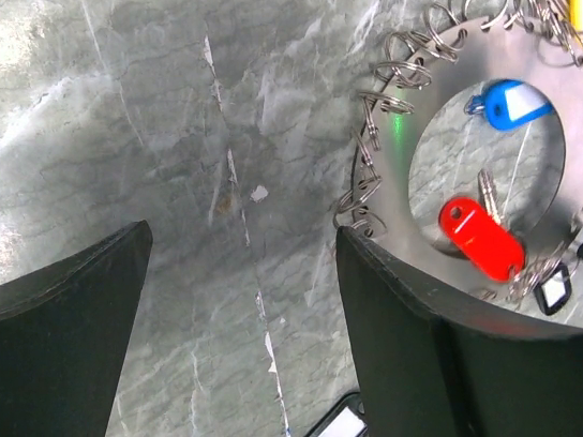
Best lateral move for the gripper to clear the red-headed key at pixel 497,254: left.
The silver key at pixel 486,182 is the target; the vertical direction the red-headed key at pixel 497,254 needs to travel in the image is up.
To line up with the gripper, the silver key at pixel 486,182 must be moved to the left in this image.
